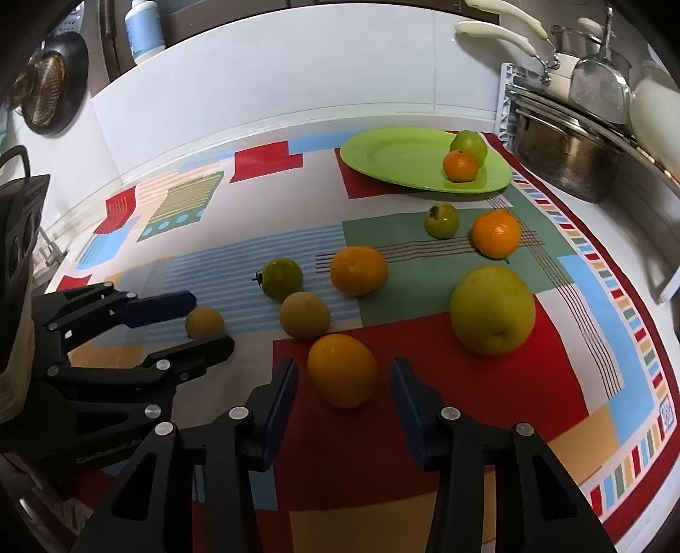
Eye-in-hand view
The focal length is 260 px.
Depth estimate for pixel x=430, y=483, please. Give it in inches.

3.8

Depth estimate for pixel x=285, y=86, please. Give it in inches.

11.8

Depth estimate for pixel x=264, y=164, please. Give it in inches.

13.3

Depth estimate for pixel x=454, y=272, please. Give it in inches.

7.1

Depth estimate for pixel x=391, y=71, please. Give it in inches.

11.7

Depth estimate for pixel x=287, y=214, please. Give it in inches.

9.7

